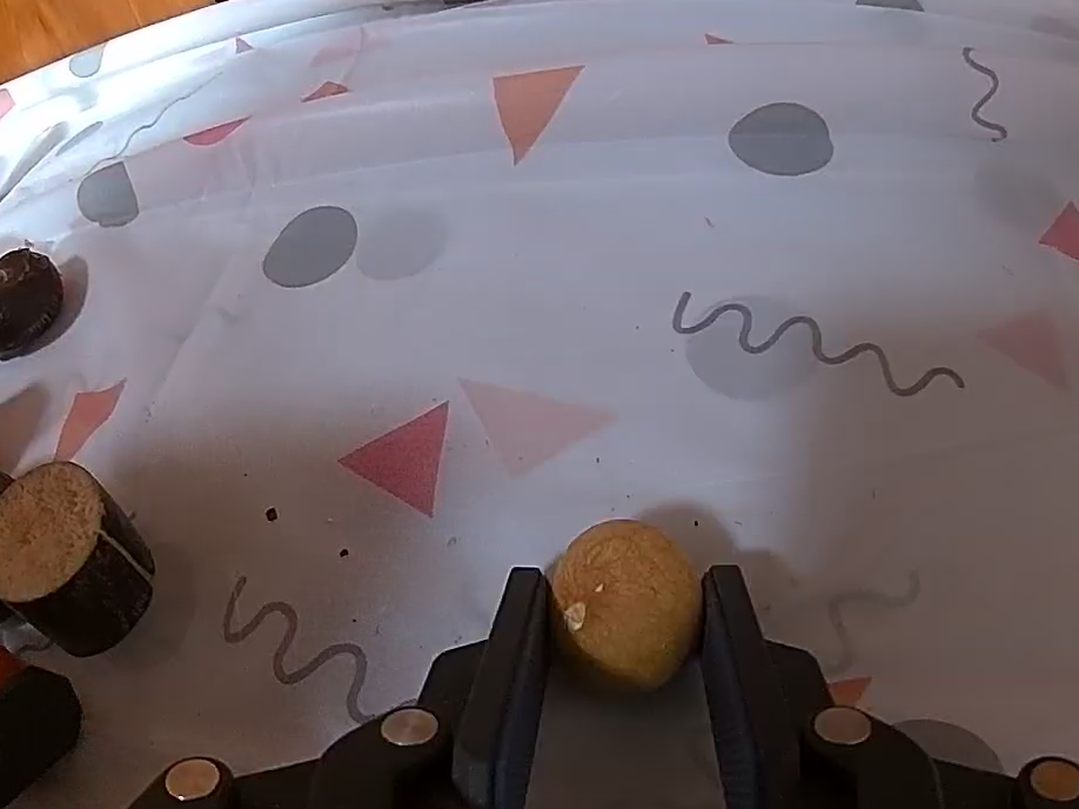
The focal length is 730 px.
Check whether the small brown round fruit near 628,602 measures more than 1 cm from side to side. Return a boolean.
true

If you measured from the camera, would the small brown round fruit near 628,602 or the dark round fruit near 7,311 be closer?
the small brown round fruit

